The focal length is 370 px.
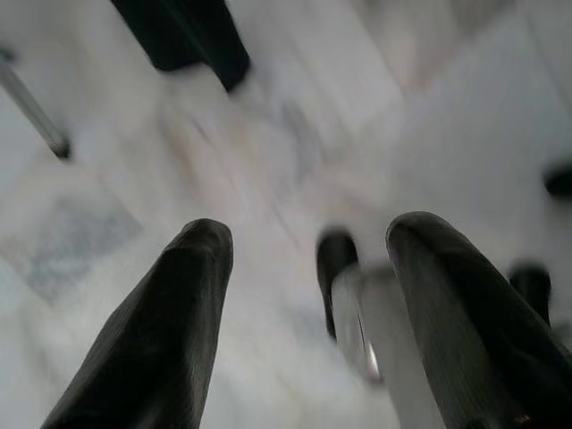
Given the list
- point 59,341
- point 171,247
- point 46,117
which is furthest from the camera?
point 59,341

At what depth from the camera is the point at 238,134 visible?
0.64m

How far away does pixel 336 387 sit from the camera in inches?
25.01

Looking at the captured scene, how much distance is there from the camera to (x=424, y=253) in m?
0.08

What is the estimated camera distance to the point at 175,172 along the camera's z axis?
0.65 metres

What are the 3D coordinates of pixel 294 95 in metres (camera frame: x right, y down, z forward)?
(0.005, -0.208, 0.627)

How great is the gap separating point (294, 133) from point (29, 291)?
58.2 centimetres

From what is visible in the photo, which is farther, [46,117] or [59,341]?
[59,341]

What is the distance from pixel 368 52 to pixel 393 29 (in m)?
0.06

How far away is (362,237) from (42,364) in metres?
0.65

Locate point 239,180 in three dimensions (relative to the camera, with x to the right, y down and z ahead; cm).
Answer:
(-9.3, -6.0, 64.0)

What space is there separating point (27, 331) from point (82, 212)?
25.5cm

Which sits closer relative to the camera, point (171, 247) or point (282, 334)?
point (171, 247)

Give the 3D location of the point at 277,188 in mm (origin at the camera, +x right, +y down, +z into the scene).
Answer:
(-25, -47, 633)

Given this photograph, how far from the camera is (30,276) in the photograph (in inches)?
26.86

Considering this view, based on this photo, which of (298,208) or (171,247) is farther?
(298,208)

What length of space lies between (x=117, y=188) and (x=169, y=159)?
11.2cm

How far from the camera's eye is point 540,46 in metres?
0.59

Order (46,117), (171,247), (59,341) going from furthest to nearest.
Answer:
(59,341) → (46,117) → (171,247)

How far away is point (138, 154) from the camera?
25.84 inches

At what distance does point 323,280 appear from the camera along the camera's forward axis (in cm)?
53.5

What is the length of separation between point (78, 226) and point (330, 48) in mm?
558

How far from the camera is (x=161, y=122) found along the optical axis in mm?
651
